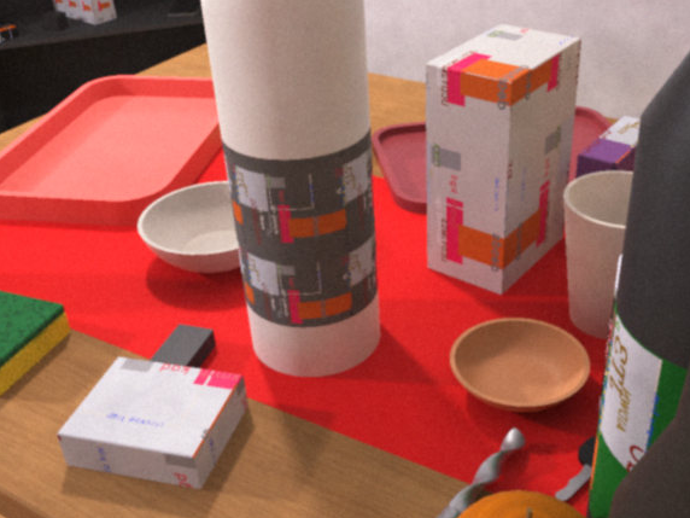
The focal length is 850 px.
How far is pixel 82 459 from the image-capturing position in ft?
1.617

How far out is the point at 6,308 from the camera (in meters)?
0.597

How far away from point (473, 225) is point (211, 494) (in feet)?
0.849

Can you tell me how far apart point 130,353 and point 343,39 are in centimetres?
26.9

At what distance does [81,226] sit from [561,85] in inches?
16.33

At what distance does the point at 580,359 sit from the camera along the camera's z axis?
52.1 centimetres

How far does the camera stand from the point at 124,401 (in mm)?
506

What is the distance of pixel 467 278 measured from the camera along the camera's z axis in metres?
0.629

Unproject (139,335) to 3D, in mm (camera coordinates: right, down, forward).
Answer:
(-143, 53, 603)

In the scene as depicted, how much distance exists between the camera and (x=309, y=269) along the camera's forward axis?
508mm

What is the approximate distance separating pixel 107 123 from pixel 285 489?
22.17 inches

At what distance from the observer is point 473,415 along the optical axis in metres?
0.512

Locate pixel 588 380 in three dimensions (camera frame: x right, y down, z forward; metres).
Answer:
(0.153, 0.077, 0.532)

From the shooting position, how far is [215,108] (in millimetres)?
938

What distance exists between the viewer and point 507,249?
0.598 m

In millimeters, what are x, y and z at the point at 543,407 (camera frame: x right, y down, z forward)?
(115, 86, 489)
